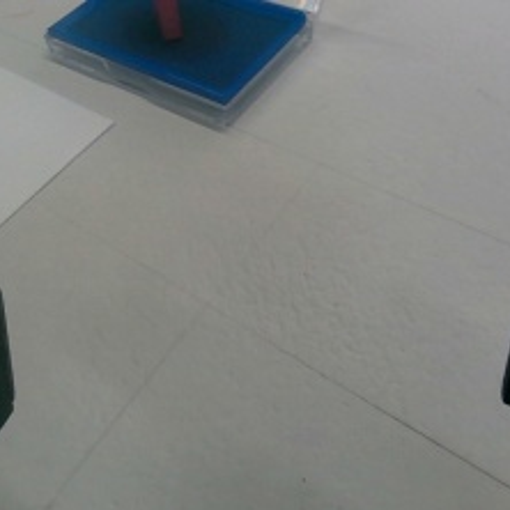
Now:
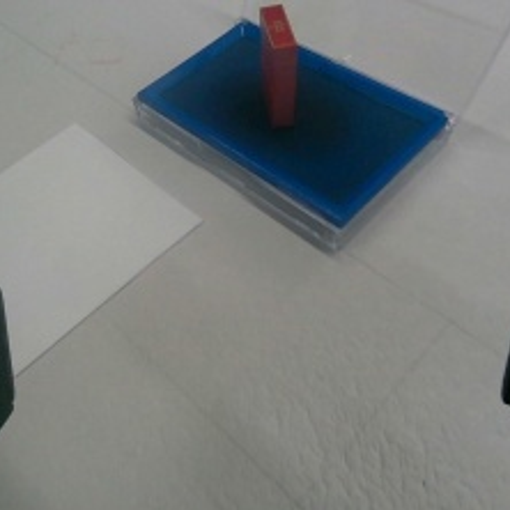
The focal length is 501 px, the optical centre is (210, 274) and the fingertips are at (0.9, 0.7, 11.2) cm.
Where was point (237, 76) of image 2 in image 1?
[133, 6]
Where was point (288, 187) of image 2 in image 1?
[180, 80]
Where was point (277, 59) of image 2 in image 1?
out of view
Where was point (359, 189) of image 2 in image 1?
[239, 74]
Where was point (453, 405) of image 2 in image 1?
[325, 219]
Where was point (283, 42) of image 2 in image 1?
out of view
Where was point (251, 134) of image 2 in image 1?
[147, 47]
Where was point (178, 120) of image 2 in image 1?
[84, 46]
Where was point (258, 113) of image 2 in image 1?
[152, 32]
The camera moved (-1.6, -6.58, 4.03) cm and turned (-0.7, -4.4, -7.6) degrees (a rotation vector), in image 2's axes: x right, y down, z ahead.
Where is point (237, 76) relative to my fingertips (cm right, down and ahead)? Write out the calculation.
Same point in image 1: (133, 6)
Lens distortion: small
Corrected for the turn = (133, 6) rotated by (0.7, 4.4, 7.6) degrees = (208, -6)
Shift in y = -6 - 76 = -82 px
Pixels from centre = -6 - 274 = -280 px
Depth = (focal length * move down - pixels from centre * move ahead) / shift = (501 * (-6.58) - (-280) * 4.03) / (-82) = (-3296.58 - (-1128.4)) / (-82) = -2168.18 / (-82) = 26.4 cm
Right of the camera = (x - centre x) * depth / focal length = (237 - 210) * 26.4 / 501 = 1.4 cm
Down from the camera = (y - centre y) * depth / focal length = (76 - 274) * 26.4 / 501 = -10.4 cm
Offset = (right, down, depth) - fingertips = (1.4, -10.4, 26.4) - (0.9, 0.7, 11.2) = (0.5, -11.1, 15.2) cm
Between the fingers? no
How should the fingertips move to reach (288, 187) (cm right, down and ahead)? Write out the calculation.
Same point in image 1: (180, 80)
Lens distortion: small
Corrected for the turn = (180, 80) rotated by (0.7, 4.4, 7.6) degrees = (245, 73)
Shift in y = 73 - 187 = -114 px
Pixels from centre = 73 - 274 = -201 px
Depth = (focal length * move down - pixels from centre * move ahead) / shift = (501 * (-6.58) - (-201) * 4.03) / (-114) = (-3296.58 - (-810.03)) / (-114) = -2486.55 / (-114) = 21.8 cm
Right of the camera = (x - centre x) * depth / focal length = (288 - 210) * 21.8 / 501 = 3.4 cm
Down from the camera = (y - centre y) * depth / focal length = (187 - 274) * 21.8 / 501 = -3.8 cm
Offset = (right, down, depth) - fingertips = (3.4, -3.8, 21.8) - (0.9, 0.7, 11.2) = (2.5, -4.5, 10.6) cm
Between the fingers? no
